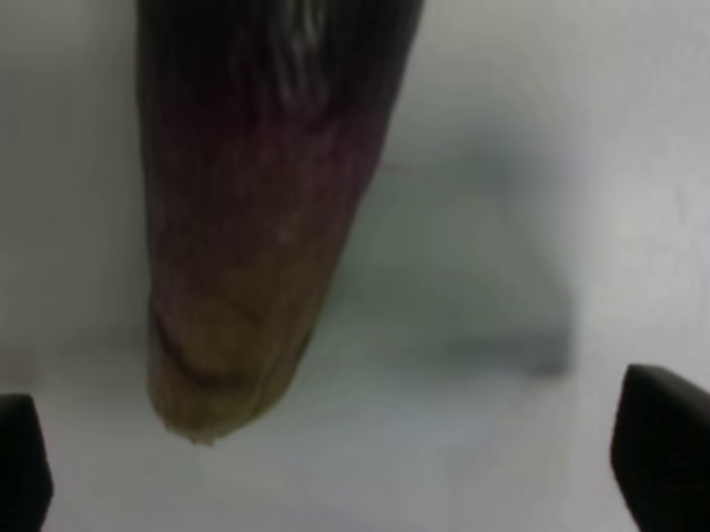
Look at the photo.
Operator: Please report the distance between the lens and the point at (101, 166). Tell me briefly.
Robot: I'd say 12.5 centimeters.
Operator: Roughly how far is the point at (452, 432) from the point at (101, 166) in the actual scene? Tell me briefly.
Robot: Close to 8.9 centimeters.
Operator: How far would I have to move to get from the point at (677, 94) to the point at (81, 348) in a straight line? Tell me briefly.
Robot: Around 12.4 centimeters.
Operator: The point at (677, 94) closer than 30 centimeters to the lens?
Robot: Yes
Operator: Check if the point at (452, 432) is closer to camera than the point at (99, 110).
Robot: No
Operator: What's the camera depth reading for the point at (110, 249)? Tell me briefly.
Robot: The depth is 13.1 centimeters.
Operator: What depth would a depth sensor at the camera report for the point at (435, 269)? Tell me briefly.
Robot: Around 13.5 centimeters.
